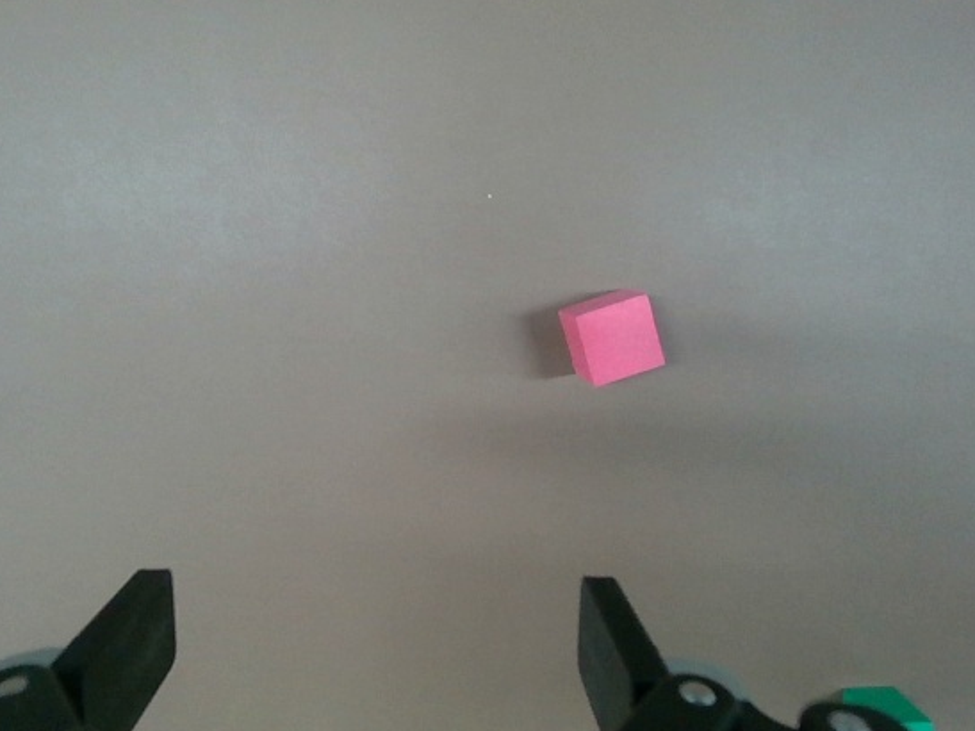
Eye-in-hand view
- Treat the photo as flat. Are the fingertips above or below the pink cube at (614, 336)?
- below
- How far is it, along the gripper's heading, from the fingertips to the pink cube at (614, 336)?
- 15.1 in
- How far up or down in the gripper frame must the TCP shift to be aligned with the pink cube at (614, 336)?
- 1.7 in up
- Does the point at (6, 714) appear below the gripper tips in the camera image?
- yes
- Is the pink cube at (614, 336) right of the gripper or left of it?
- right
